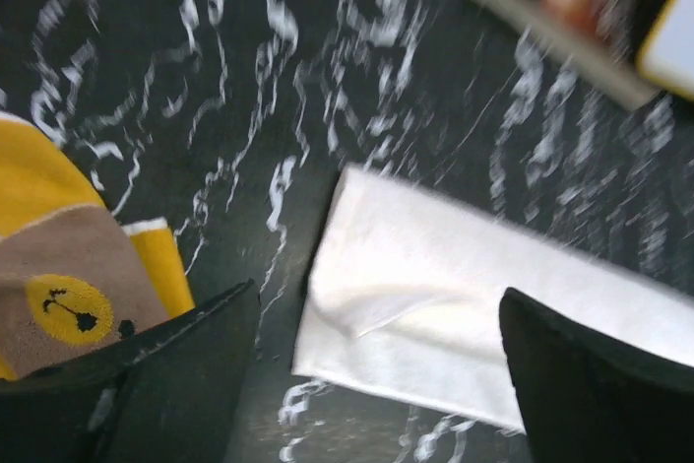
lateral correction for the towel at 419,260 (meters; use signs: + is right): 0.030
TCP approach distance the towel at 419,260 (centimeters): 11.7
